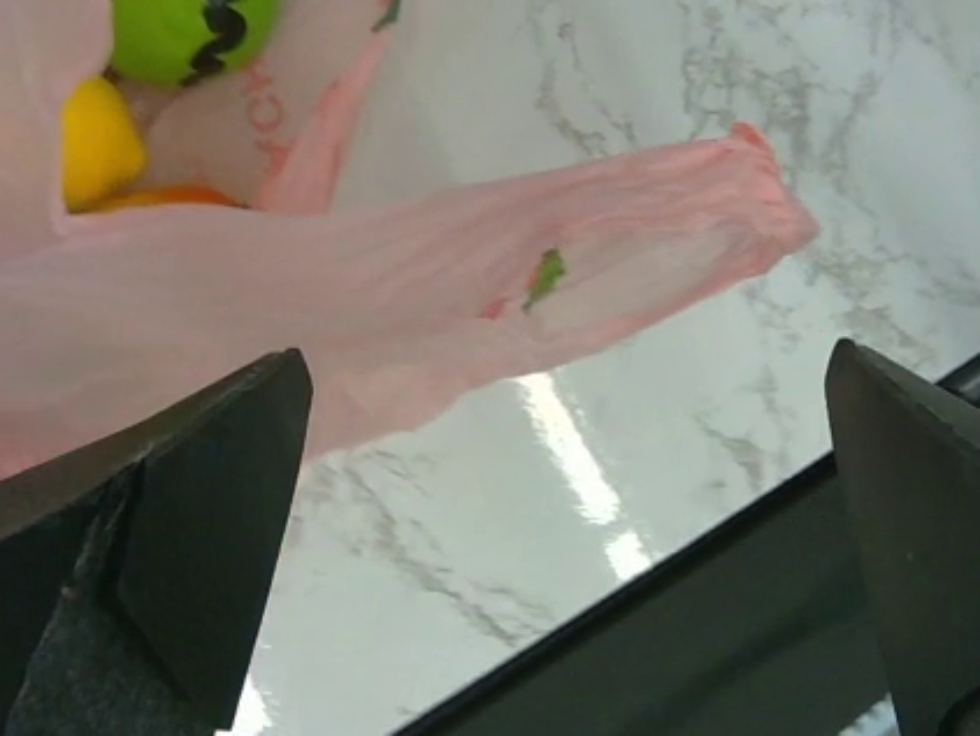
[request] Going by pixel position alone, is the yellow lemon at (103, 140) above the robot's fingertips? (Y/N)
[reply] Y.
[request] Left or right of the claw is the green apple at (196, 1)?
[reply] left
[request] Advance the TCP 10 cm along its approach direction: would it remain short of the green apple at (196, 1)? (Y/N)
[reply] Y
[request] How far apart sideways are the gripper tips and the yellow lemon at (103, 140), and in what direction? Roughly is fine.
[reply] 17 cm to the left or so.
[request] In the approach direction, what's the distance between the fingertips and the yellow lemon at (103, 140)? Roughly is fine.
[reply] Estimated 16 cm.
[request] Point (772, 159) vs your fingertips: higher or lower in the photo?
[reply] Point (772, 159) is higher in the photo.
